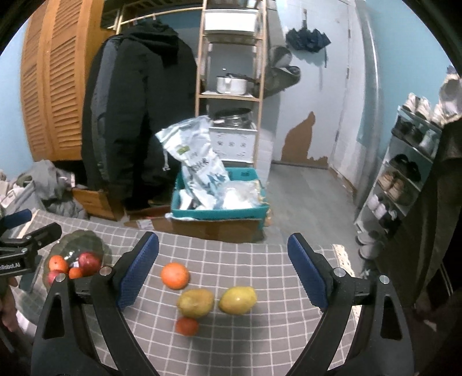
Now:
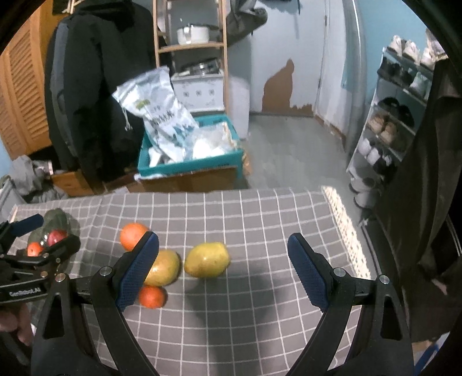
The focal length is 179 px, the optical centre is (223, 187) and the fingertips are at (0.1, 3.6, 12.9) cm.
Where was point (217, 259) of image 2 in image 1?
[248, 299]
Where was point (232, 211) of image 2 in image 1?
[259, 261]
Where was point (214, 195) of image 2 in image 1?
[245, 246]
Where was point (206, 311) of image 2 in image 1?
[232, 340]
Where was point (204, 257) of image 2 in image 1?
[237, 298]
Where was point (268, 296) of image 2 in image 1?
[282, 330]
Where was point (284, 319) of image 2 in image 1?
[295, 347]
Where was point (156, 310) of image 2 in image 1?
[187, 337]
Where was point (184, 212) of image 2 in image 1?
[218, 258]
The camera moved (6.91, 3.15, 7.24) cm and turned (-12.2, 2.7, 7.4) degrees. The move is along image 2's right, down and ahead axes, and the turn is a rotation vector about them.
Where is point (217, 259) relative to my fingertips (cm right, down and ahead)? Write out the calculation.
In image 1: (248, 299)
Lens distortion: too large to triangulate
Depth by eye ~ 27.4 cm
Right of the camera ~ -0.9 cm
Down from the camera ~ 11.6 cm
From the fingertips = (right, down, depth) - fingertips = (-0.9, 11.6, 27.4) - (0.1, 3.6, 12.9) = (-1.0, 8.0, 14.5) cm
Between the fingers? no
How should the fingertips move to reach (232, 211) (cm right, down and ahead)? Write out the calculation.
In image 1: (259, 261)
Lens distortion: too large to triangulate
Depth by eye ~ 38.1 cm
Right of the camera = (x - centre x) * depth / focal length = (232 - 223) * 38.1 / 179 = 1.9 cm
Down from the camera = (y - centre y) * depth / focal length = (211 - 187) * 38.1 / 179 = 5.1 cm
From the fingertips = (right, down, depth) - fingertips = (1.9, 5.1, 38.1) - (0.1, 3.6, 12.9) = (1.8, 1.5, 25.2) cm
Between the fingers? no
